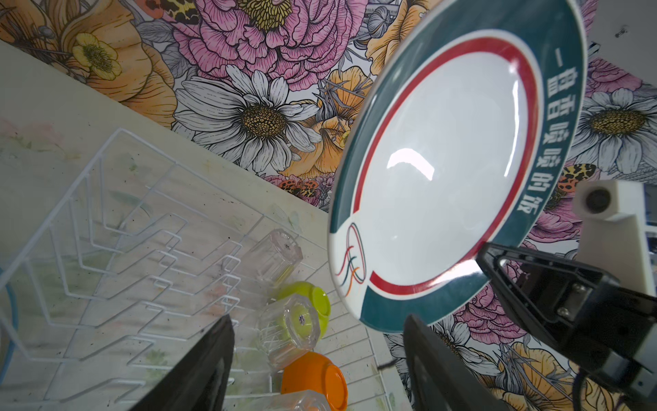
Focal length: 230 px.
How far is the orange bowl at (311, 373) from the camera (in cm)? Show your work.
Actual span ≈ 9.9 cm
Opposite edges: (284, 368), (347, 389)
Span in the image = √((347 − 284)² + (389 − 368)²) = 66 px
Distance from the camera = focal length × actual span ÷ span in the image = 230 × 9.9 ÷ 66 = 34.5 cm
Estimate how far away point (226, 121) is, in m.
0.520
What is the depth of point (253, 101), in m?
0.507
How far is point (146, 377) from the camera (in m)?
0.246
